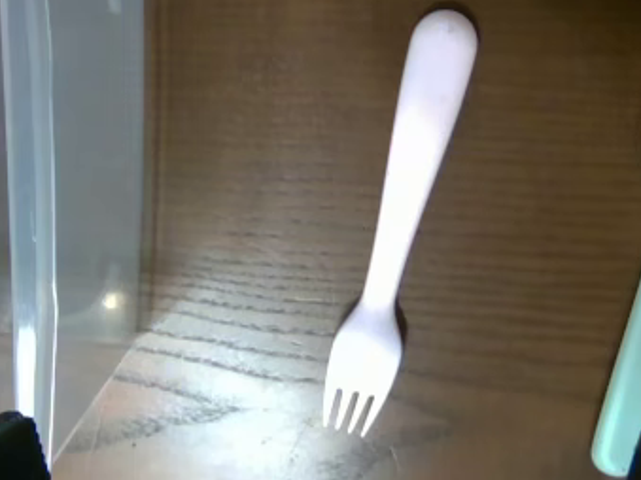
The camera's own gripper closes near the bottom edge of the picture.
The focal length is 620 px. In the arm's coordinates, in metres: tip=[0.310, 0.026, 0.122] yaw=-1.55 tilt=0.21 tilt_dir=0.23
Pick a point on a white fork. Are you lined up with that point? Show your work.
White fork: pixel (367, 346)
Spot straight below the gripper: (345, 263)
Offset right in the picture ~ 0.008 m
Offset up in the picture ~ -0.028 m
Picture right, in the arm's axes = (cos(yaw), sin(yaw)) = (cos(-1.55), sin(-1.55)) = (0.021, -1.000)
Picture up, in the arm's axes = (-sin(yaw), cos(yaw)) = (1.000, 0.021)
Move = offset right * picture right + offset up * picture up = 0.008 * (0.021, -1.000) + (-0.028) * (1.000, 0.021) = (-0.028, -0.009) m
Goal = tip + move = (0.310, 0.026) + (-0.028, -0.009) = (0.282, 0.017) m
Distance to move = sqrt((-0.028)**2 + (-0.009)**2) = 0.029 m
Lined up (within 0.02 m)? 0.029 >= 0.02, so no
